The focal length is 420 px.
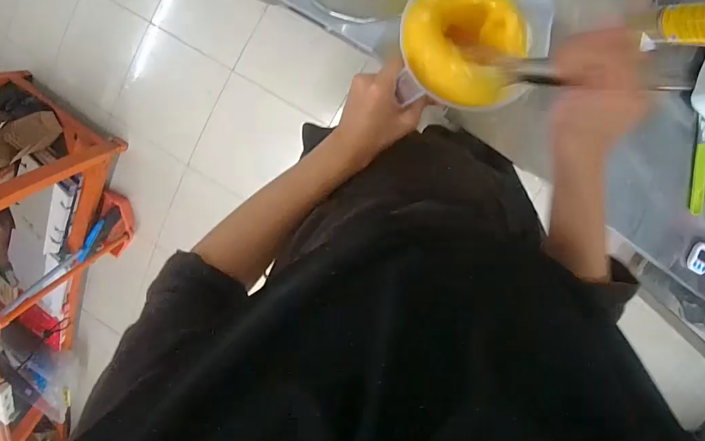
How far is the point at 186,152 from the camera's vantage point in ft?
4.779

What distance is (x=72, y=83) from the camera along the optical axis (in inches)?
54.16

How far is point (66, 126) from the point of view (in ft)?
4.267

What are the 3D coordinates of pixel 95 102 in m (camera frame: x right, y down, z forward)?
(-1.047, -0.430, 1.409)

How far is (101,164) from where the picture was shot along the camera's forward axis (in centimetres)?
137.3

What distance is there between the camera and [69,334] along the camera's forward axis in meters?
1.628

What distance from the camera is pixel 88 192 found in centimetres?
139.5

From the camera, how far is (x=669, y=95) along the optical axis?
552 millimetres

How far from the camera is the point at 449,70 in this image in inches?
15.51

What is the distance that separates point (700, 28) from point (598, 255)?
1.441ft

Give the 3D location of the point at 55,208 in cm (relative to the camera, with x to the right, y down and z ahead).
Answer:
(-108.5, 0.0, 124.4)

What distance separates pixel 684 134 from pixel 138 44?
170.3cm

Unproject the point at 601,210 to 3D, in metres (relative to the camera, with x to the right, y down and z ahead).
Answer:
(0.201, -0.002, 0.298)

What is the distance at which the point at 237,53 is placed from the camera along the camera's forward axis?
1327 millimetres
